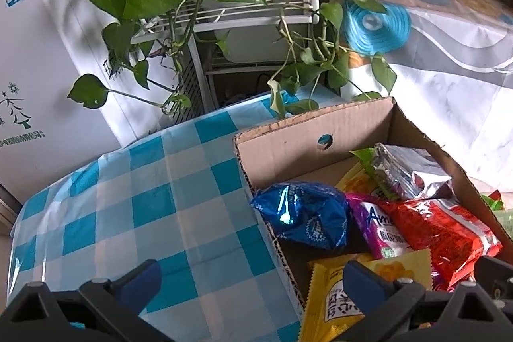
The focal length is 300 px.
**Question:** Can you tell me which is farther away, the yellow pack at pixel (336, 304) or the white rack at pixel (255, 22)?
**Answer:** The white rack.

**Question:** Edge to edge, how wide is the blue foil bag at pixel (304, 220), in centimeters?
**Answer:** 4.8 cm.

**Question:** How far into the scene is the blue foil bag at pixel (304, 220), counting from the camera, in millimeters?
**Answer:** 225 mm.

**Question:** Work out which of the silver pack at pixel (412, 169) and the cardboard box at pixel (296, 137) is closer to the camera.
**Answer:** The silver pack.

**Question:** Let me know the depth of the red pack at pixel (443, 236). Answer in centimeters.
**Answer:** 18.9 cm.

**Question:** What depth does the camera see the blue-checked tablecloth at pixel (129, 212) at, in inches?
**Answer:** 13.8 in.

